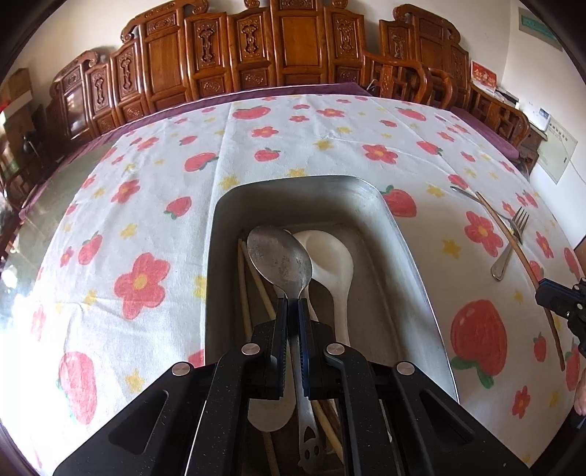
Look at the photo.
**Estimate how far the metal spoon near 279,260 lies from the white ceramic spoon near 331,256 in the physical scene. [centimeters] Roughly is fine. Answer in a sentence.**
distance from the white ceramic spoon near 331,256 to the metal spoon near 279,260 is roughly 4 cm

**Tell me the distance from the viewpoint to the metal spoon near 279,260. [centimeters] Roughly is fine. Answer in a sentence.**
In camera coordinates, the metal spoon near 279,260 has a depth of 14 cm.

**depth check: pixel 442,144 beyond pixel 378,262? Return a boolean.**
True

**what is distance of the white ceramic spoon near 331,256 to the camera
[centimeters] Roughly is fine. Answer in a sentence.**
Along the camera's viewing axis, the white ceramic spoon near 331,256 is 16 cm out.

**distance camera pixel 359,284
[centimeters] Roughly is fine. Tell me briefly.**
Pixel 359,284 appears at a camera distance of 17 cm.

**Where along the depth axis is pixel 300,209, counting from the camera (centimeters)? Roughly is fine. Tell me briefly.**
The distance from the camera to pixel 300,209 is 19 cm.

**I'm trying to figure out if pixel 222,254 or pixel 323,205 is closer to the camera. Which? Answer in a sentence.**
Of pixel 323,205 and pixel 222,254, the one nearer the lens is pixel 222,254.

